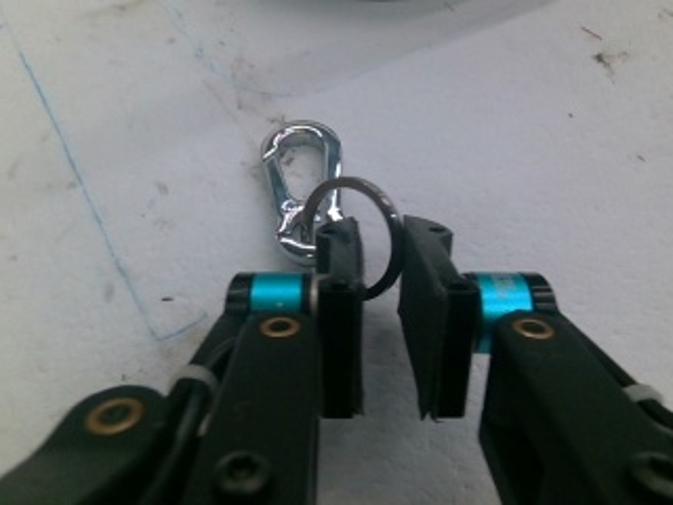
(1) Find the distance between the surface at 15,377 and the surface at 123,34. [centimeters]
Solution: Approximately 12.5 centimeters.
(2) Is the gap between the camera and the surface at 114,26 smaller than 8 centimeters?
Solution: no
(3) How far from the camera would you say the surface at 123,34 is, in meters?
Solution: Approximately 0.168 meters.
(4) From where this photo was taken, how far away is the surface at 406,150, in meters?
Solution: Depth: 0.140 meters.
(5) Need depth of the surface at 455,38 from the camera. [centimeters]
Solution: Looks like 16.5 centimeters.
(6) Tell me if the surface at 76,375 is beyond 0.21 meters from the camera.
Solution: no
